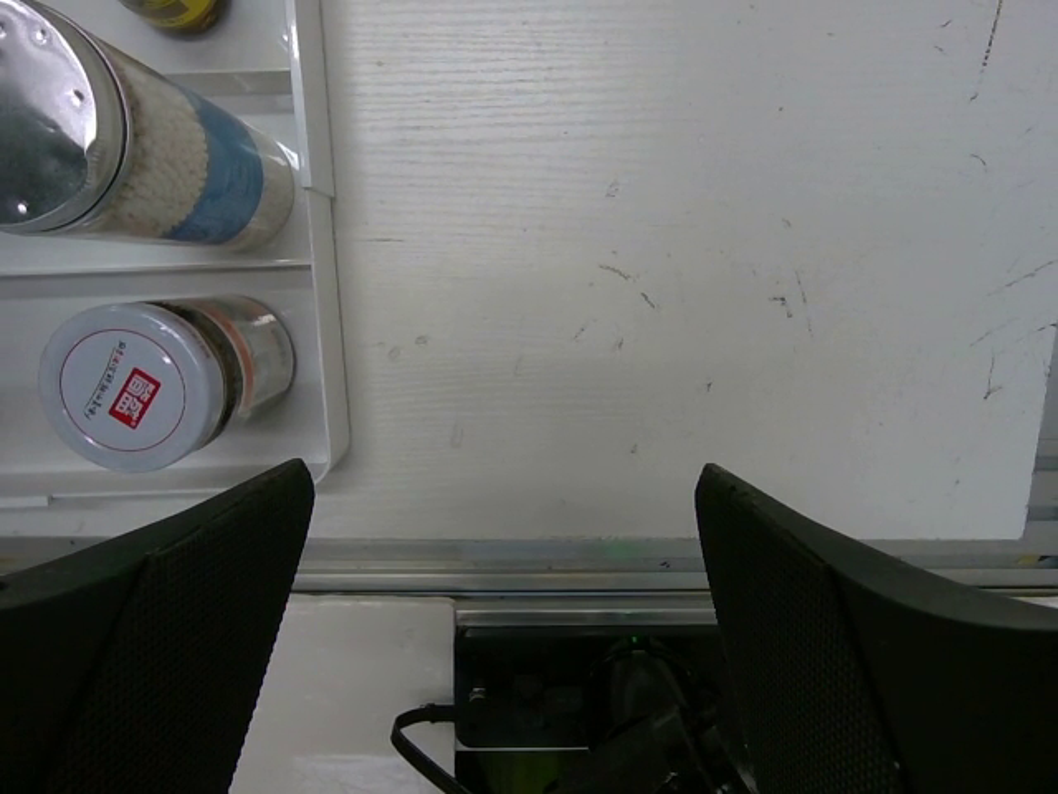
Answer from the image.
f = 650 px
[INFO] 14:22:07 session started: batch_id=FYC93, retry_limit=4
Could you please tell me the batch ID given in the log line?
The batch ID is FYC93.
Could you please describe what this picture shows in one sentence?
Two black gripper fingers reach over a scuffed white tabletop, with a white divided tray holding jars lying on their sides at the left.
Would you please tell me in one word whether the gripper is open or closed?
Open
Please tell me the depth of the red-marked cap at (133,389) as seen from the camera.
About 9.0 inches
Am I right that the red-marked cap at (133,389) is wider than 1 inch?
Yep
